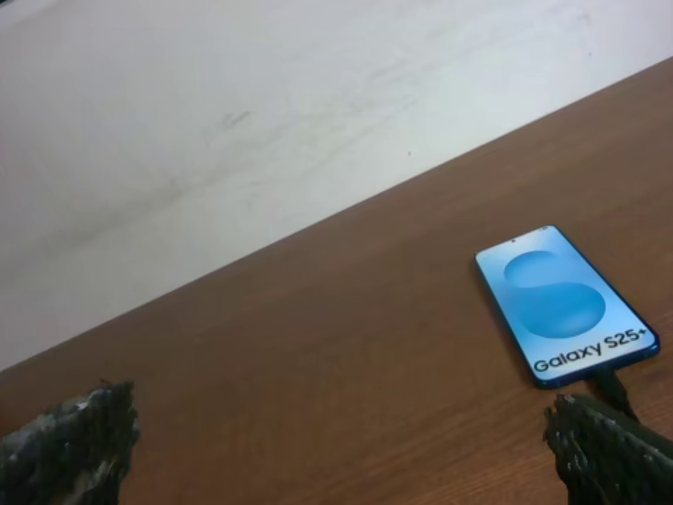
(1) From the tips of the fingers, how far forward along the approach axis is the phone?
(A) 17.6 centimetres
(B) 37.4 centimetres
(C) 8.3 centimetres
Solution: A
(2) How far left or right of the fingertips is the phone?
(A) left 15.0 centimetres
(B) right 15.0 centimetres
Solution: B
